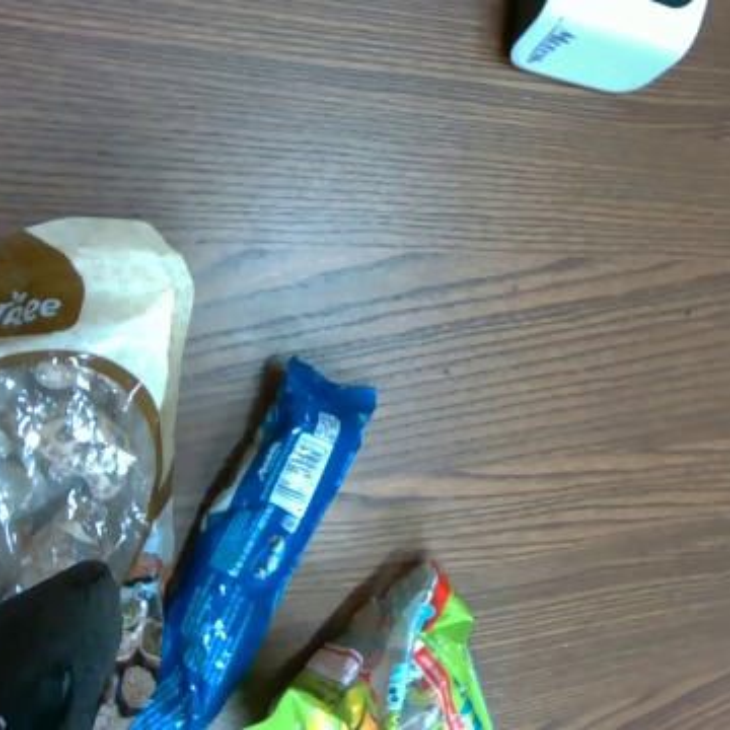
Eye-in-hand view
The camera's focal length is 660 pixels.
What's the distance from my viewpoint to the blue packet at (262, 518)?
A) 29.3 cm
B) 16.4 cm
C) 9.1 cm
A
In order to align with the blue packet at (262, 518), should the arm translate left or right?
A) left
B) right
A
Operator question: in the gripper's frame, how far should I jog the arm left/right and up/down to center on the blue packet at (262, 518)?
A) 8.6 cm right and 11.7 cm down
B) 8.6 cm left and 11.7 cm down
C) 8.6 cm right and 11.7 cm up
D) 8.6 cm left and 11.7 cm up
B
